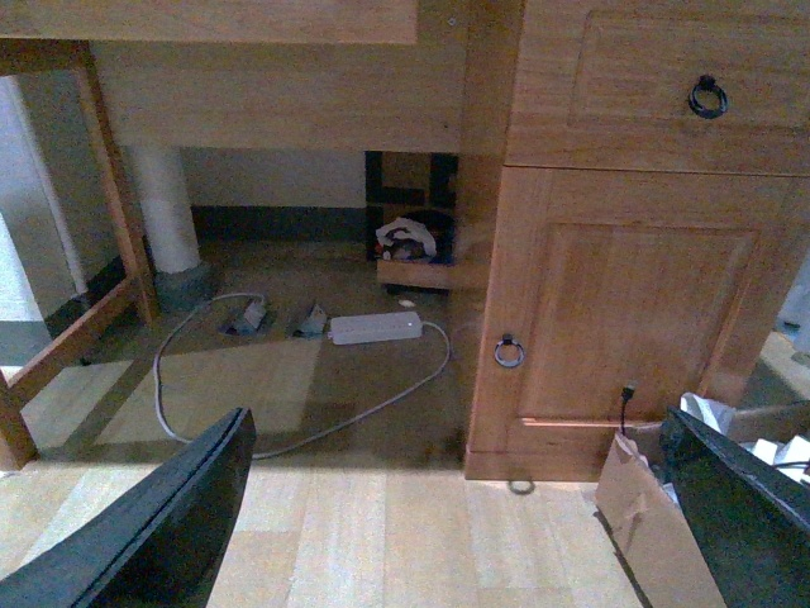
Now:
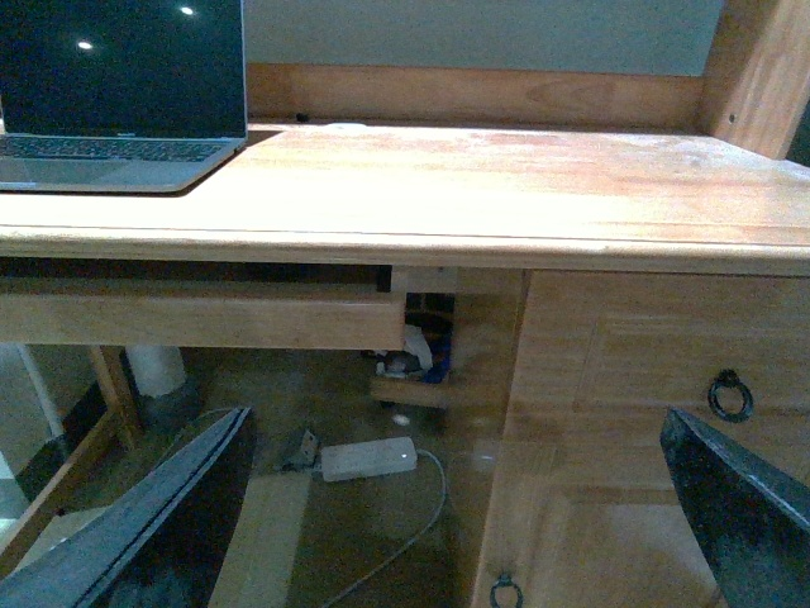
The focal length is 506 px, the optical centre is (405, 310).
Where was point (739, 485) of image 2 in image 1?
on the gripper
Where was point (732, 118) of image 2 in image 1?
hidden
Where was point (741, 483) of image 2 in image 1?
on the gripper
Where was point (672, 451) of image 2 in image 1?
on the gripper
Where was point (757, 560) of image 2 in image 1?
on the gripper
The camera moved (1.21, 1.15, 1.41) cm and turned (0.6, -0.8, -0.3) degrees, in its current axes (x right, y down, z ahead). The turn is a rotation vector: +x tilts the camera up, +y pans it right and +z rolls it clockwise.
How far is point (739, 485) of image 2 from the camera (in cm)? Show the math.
Same point in image 1: it moves with the camera, so can't triangulate
Depth by eye ≈ 8.0 cm
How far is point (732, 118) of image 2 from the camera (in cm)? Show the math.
Same point in image 1: hidden, so can't triangulate
Depth by eye ≈ 70.1 cm
